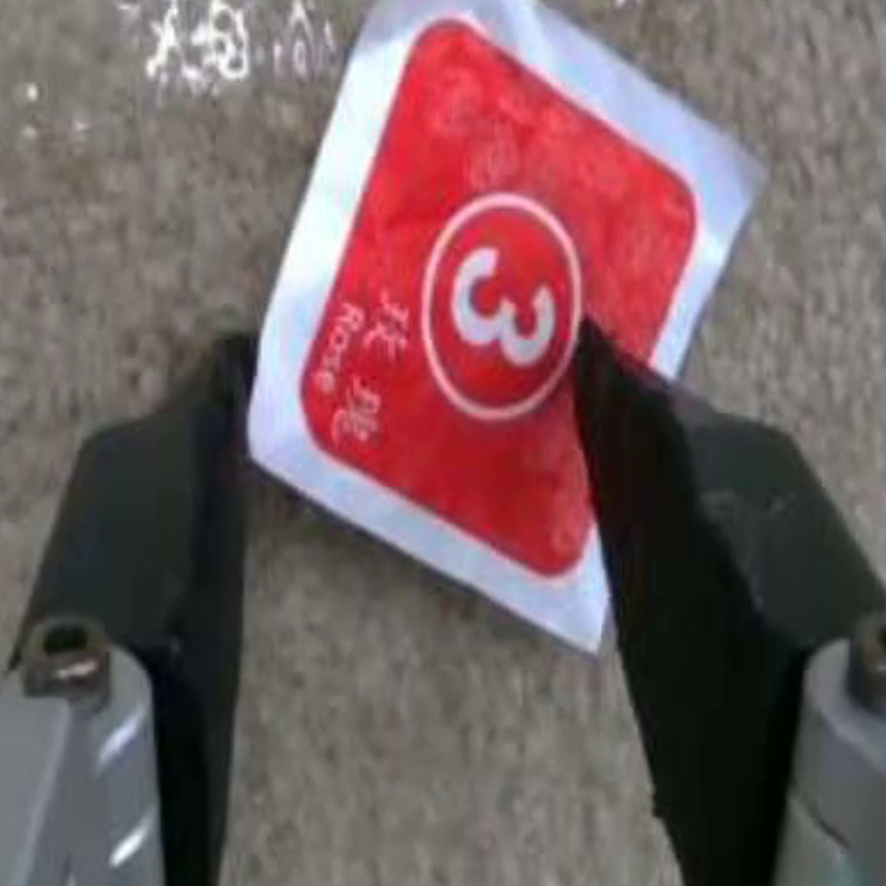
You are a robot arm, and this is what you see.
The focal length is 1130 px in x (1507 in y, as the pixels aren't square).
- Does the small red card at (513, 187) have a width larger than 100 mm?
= no
